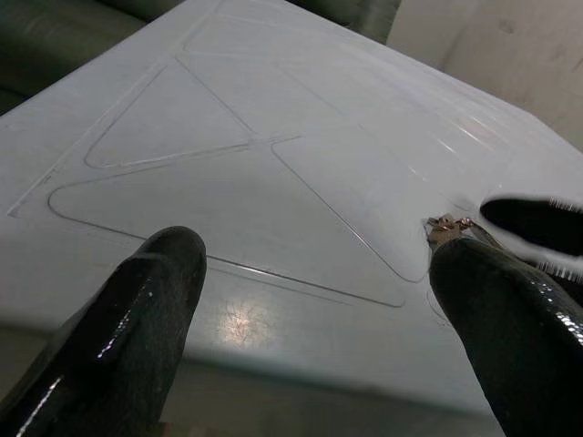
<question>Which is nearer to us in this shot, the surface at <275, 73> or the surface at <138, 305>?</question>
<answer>The surface at <138, 305>.</answer>
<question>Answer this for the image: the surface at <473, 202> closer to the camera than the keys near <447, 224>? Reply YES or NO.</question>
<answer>NO.</answer>
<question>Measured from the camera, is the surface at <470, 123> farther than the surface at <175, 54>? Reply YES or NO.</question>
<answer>YES.</answer>
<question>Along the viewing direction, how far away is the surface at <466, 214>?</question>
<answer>8.9 in.</answer>
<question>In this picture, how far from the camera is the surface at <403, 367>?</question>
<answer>4.5 in.</answer>
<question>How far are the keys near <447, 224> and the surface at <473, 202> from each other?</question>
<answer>2.4 in.</answer>
